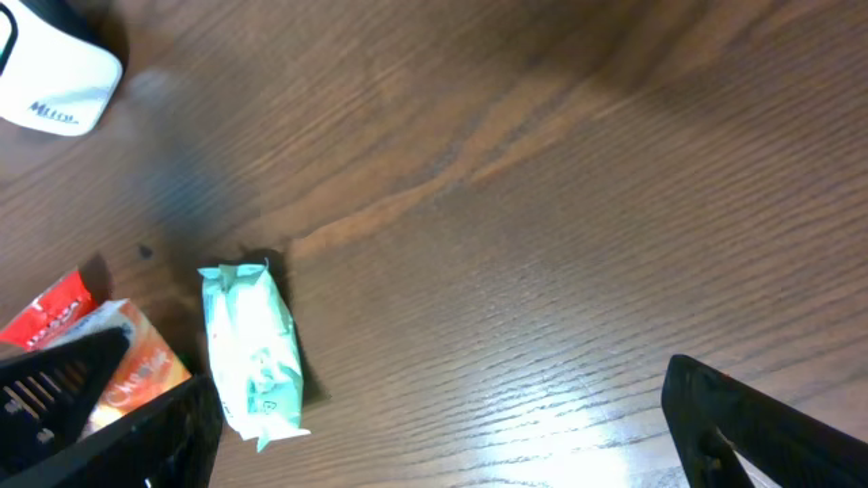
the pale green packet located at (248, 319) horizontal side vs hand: left
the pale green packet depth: 293 mm
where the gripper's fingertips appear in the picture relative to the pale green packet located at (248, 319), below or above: below
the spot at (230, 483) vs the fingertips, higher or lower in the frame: lower
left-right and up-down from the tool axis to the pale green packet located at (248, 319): left: 122 mm; down: 98 mm
